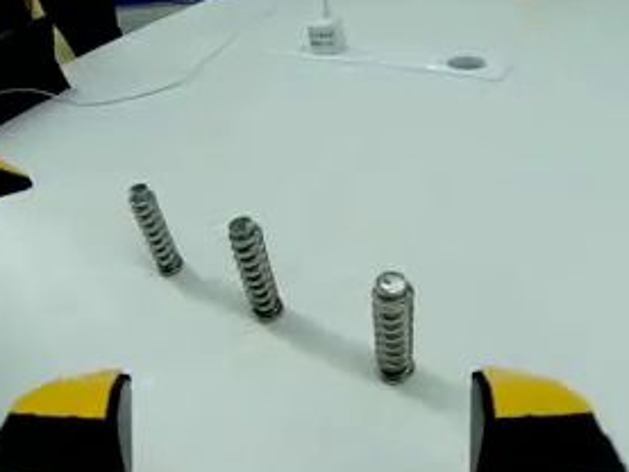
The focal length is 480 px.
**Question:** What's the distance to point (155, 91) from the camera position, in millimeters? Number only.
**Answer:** 535

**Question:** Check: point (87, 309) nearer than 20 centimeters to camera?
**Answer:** no

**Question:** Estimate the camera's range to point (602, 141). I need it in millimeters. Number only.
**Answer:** 312

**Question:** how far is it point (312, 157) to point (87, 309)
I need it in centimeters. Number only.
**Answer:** 19.7

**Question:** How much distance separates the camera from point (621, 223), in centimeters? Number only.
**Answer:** 24.5

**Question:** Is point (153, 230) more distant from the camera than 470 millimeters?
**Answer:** no

